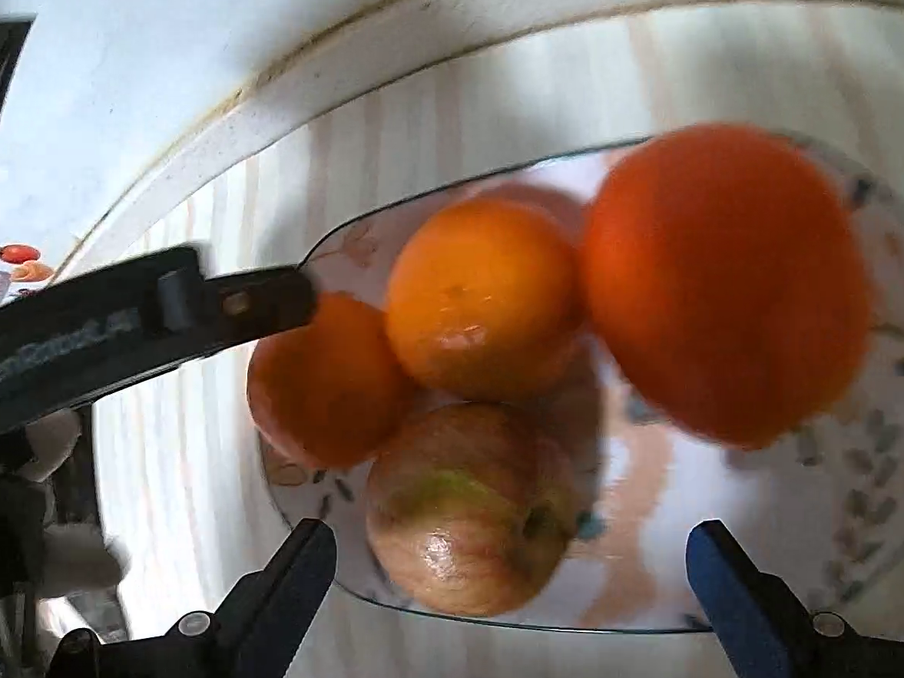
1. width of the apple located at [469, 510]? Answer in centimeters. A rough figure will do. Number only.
6
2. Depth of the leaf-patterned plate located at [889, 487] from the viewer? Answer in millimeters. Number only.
113
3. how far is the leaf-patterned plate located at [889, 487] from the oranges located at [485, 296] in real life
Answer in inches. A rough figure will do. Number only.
5
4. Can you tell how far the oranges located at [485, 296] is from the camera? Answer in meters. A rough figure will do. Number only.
0.12
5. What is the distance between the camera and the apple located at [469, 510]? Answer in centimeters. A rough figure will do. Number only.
12
